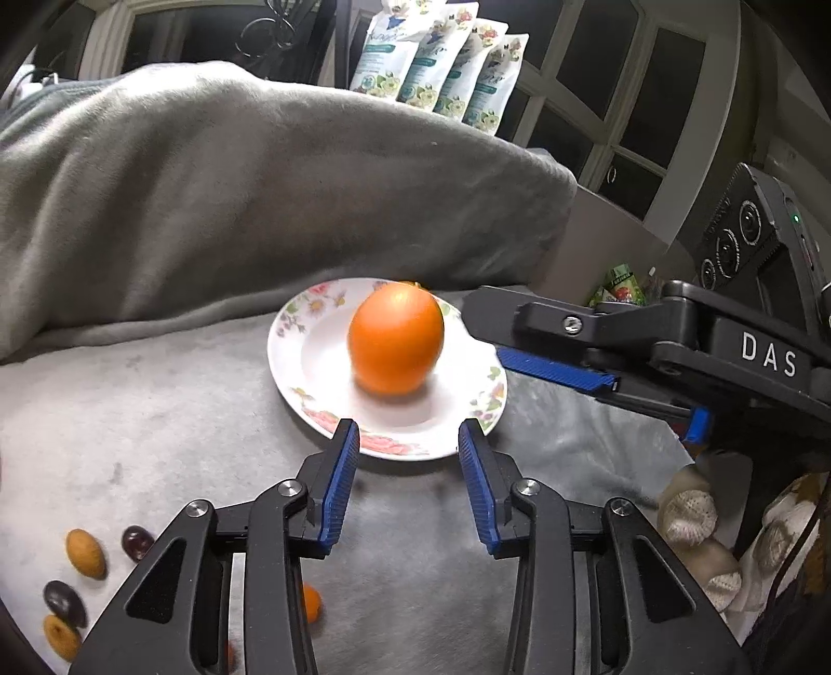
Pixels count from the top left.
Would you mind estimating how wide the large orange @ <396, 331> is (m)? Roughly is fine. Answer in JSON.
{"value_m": 0.06}
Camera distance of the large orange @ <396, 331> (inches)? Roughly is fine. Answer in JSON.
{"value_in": 7}
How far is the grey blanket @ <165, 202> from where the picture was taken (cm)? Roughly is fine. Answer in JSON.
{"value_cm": 16}
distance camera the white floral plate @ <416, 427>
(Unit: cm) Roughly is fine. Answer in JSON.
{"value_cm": 21}
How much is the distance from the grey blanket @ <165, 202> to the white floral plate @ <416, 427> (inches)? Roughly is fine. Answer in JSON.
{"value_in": 10}
